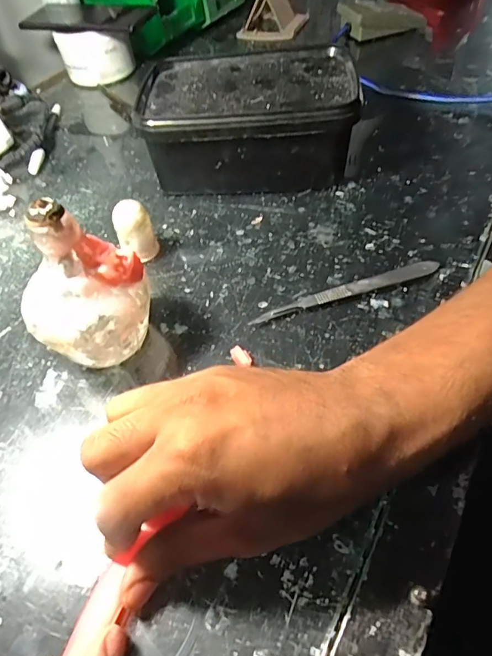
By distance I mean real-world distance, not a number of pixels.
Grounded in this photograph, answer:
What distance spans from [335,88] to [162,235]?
191 mm

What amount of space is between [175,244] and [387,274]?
0.557ft

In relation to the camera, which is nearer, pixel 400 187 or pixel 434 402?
pixel 434 402

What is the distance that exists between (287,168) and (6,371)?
269 millimetres

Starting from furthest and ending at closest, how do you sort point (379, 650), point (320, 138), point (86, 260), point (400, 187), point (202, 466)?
point (400, 187) > point (320, 138) > point (86, 260) > point (379, 650) > point (202, 466)

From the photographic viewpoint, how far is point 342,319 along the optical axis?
295 mm

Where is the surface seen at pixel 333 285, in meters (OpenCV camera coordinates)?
(0.063, -0.030, 0.316)

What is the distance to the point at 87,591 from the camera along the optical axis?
0.20 meters

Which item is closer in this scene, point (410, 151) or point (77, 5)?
point (410, 151)

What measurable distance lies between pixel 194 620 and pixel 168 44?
2.255ft

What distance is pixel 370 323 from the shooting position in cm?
29.0

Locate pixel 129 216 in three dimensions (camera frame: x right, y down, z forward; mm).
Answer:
(-87, -83, 328)

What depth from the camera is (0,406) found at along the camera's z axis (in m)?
0.27

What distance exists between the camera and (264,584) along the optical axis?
19.8cm

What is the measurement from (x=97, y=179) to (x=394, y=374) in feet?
1.19

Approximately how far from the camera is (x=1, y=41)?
59.4cm

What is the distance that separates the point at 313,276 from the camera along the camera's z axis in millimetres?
324

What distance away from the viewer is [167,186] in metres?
0.41

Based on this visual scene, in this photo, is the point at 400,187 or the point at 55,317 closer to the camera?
the point at 55,317

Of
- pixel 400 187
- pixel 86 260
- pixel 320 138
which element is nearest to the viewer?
pixel 86 260

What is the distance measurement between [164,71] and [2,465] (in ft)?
1.23

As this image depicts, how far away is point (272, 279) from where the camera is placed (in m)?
0.33

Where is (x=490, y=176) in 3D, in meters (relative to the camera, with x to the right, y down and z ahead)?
(0.209, -0.130, 0.378)
